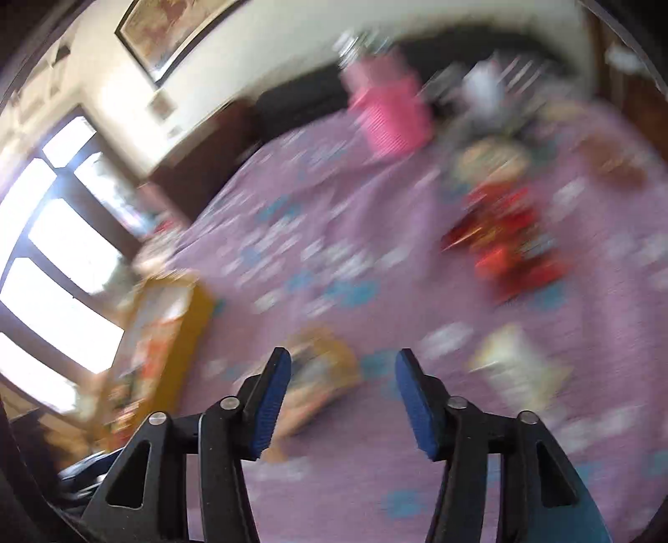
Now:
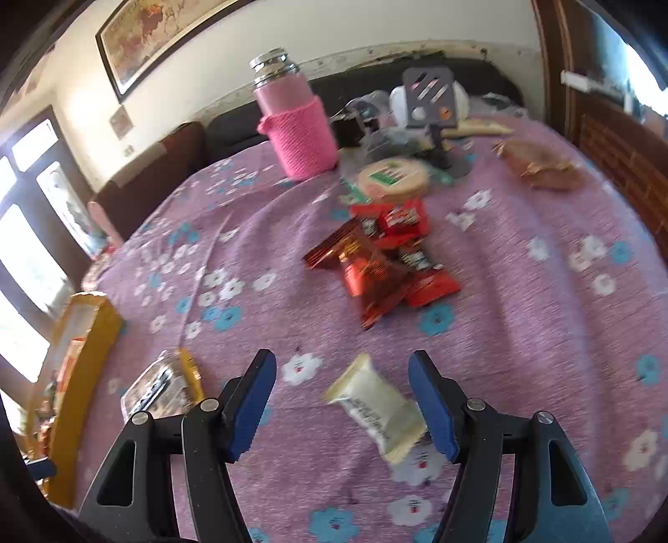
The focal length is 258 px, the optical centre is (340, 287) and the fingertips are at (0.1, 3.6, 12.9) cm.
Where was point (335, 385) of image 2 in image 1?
[480, 355]
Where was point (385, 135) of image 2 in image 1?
[480, 118]
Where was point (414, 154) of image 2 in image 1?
[505, 135]
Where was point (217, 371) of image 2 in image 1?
[361, 347]
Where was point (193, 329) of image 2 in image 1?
[317, 306]
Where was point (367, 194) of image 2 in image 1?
[475, 177]
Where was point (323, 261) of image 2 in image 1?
[460, 244]
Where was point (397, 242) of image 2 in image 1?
[517, 227]
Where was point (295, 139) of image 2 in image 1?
[388, 118]
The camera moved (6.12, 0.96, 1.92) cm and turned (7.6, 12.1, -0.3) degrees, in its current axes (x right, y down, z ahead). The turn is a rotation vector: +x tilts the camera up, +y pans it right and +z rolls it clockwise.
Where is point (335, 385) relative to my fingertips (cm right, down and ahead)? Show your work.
Same point in image 1: (480, 355)
Lens distortion: too large to triangulate
Depth by eye ≈ 13.1 cm
Right of the camera ≈ -0.3 cm
Down from the camera ≈ 5.3 cm
From the fingertips = (right, down, depth) - fingertips = (-0.3, 5.3, 13.1) - (0.1, 3.6, 12.9) = (-0.4, 1.7, 0.2) cm
Between the fingers? maybe
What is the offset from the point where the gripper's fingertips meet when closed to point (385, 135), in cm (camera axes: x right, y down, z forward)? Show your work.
Same point in image 1: (480, 118)
Lens distortion: too large to triangulate
Depth by eye ≈ 26.5 cm
Right of the camera ≈ 5.4 cm
Down from the camera ≈ -18.1 cm
From the fingertips = (right, down, depth) - fingertips = (5.4, -18.1, 26.5) - (0.1, 3.6, 12.9) = (5.3, -21.7, 13.6) cm
Between the fingers? no
